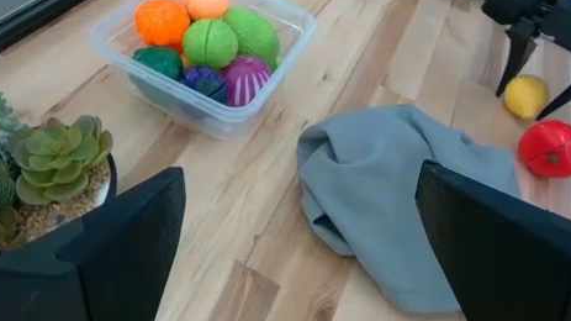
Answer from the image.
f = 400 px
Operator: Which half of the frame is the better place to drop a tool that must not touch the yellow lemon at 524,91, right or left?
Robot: Left
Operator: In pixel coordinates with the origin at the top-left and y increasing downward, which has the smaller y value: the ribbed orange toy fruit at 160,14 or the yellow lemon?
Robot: The ribbed orange toy fruit
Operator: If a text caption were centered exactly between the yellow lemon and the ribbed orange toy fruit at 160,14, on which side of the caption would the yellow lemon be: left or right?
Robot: Right
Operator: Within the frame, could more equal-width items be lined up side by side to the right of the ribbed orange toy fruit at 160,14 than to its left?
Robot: Yes
